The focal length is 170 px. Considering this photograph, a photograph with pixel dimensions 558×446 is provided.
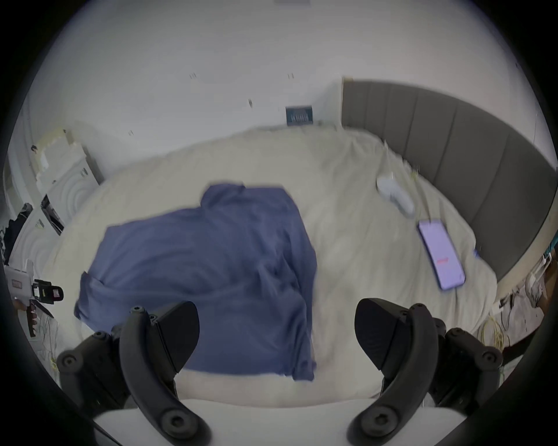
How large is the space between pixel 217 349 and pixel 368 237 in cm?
32.3

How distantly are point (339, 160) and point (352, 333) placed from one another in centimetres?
46.8

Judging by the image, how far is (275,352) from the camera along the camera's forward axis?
0.18 meters

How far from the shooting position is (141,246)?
0.32 meters

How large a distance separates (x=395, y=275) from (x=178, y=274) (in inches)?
15.49

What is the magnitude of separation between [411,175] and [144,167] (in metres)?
1.32

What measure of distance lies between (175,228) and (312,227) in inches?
12.39

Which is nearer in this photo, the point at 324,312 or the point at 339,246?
the point at 324,312

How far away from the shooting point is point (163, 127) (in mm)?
858

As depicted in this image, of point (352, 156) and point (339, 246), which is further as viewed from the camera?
point (352, 156)

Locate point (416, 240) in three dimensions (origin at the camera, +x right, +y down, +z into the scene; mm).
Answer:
(283, 36, 264)

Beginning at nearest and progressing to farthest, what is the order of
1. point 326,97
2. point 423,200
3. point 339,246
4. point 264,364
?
point 264,364
point 339,246
point 423,200
point 326,97

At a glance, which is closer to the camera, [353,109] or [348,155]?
[348,155]

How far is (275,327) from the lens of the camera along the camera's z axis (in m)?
0.20

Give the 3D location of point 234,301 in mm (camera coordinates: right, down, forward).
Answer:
(-71, 123, 236)

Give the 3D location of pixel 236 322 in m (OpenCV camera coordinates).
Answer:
(-0.065, 0.148, 0.214)

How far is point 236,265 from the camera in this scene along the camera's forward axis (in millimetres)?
276

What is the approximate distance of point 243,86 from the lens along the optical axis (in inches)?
30.55

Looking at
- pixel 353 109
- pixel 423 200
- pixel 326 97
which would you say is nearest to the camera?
pixel 423 200

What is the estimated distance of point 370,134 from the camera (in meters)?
0.58

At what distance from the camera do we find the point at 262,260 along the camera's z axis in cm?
26.8

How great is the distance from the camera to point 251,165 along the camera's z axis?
0.52m

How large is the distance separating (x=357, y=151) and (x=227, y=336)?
0.64 m
